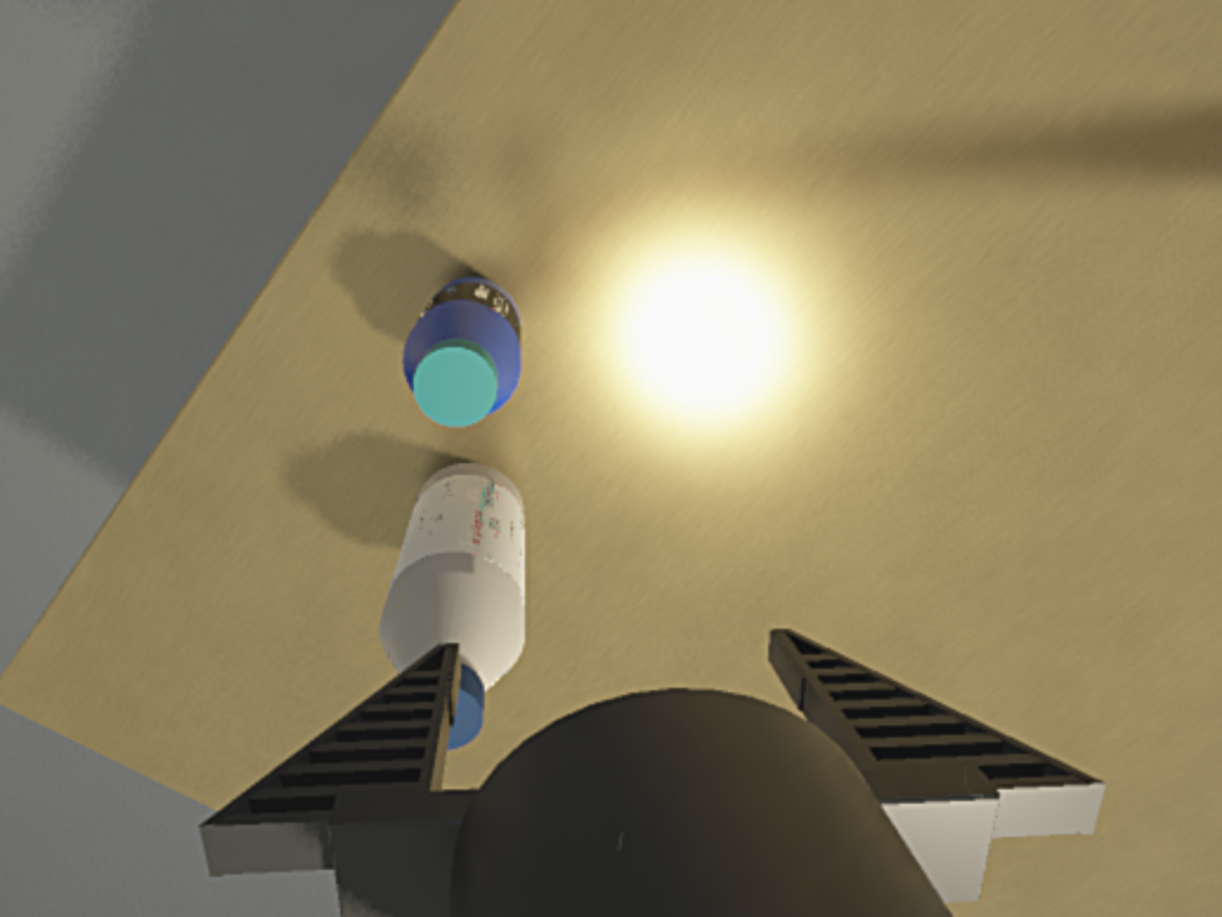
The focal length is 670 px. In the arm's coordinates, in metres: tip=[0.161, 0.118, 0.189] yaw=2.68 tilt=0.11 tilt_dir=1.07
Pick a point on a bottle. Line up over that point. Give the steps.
Bottle: pixel (464, 353)
Spot straight below the gripper: (557, 361)
Gap right in the picture ≈ -0.037 m
Gap up in the picture ≈ 0.033 m
Picture right, in the arm's axes = (cos(yaw), sin(yaw)) = (cos(2.68), sin(2.68)) = (-0.895, 0.445)
Picture up, in the arm's axes = (-sin(yaw), cos(yaw)) = (-0.445, -0.895)
Move = gap right × picture right + gap up × picture up = -0.037 × (-0.895, 0.445) + 0.033 × (-0.445, -0.895) = (0.018, -0.046) m
New position = tip + move = (0.161, 0.118) + (0.018, -0.046) = (0.179, 0.072) m
Length of the move = √(0.018² + (-0.046)²) = 0.049 m
Lined up before moving (within 0.02 m)? 0.049 ≥ 0.02, so no
